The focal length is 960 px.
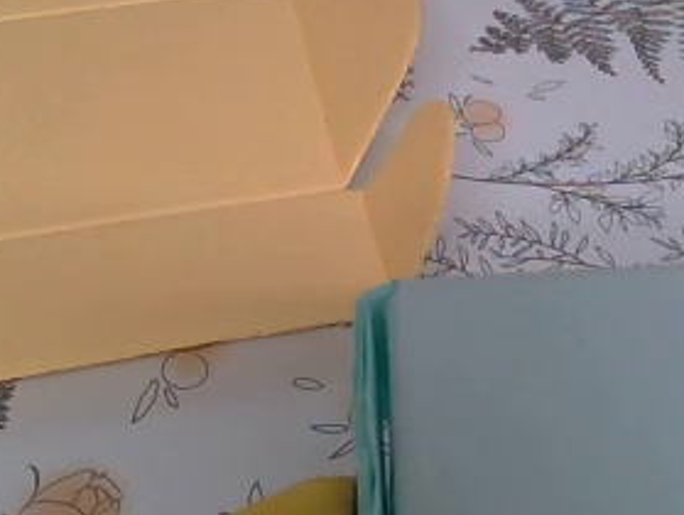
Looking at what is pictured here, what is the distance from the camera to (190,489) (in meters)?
0.180

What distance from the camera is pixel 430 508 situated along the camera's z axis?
0.063 metres

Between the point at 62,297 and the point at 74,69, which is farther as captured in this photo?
the point at 74,69

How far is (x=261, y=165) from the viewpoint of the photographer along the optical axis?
0.227 metres

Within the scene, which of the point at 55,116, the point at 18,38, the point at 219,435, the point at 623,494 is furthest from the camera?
the point at 18,38

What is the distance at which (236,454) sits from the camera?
0.603 ft

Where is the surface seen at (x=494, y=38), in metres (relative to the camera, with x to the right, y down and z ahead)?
(0.044, -0.063, 0.268)

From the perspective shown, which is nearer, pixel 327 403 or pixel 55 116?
pixel 327 403

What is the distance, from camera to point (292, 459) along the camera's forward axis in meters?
0.183

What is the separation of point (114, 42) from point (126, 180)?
0.205 feet

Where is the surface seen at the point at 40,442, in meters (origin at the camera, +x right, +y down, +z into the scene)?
(-0.057, 0.035, 0.188)

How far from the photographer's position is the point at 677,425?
2.58 inches

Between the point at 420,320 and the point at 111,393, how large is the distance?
0.133 meters

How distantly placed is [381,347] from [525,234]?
14.8 cm

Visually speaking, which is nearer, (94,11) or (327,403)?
(327,403)

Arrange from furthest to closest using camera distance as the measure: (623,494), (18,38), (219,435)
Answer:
1. (18,38)
2. (219,435)
3. (623,494)

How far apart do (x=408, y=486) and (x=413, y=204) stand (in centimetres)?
13.0

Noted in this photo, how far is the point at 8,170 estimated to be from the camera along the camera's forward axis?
232mm

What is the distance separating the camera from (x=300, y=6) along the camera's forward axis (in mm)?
278

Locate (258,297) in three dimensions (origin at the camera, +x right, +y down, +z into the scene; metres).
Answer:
(-0.016, 0.008, 0.193)

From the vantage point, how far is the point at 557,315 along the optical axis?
7.3 cm

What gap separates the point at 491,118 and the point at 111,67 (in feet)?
0.343

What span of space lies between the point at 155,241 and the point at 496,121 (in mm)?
93
